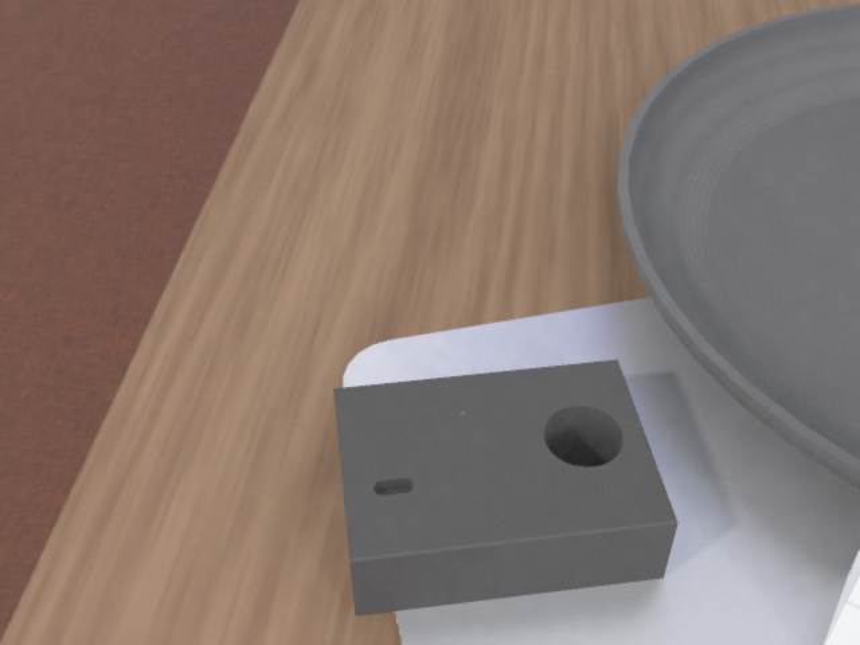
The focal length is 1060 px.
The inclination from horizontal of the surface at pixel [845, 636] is 90°.
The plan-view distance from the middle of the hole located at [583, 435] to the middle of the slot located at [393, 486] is 5 cm.
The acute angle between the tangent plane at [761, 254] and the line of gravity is 90°.
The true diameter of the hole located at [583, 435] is 2 cm.
